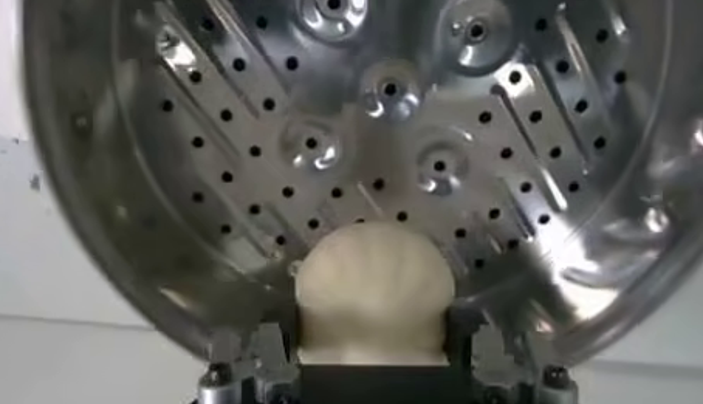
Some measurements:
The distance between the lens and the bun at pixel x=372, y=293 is 22.5 cm.
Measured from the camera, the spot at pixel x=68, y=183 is 20.5 cm away.
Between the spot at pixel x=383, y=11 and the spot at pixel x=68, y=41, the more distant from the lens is the spot at pixel x=383, y=11.
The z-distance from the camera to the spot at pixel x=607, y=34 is 25.7 cm.
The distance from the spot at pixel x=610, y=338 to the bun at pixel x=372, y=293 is 12.4 cm.
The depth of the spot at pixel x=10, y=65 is 19.8 cm.
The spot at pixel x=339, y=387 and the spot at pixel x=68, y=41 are 17.5 cm apart.
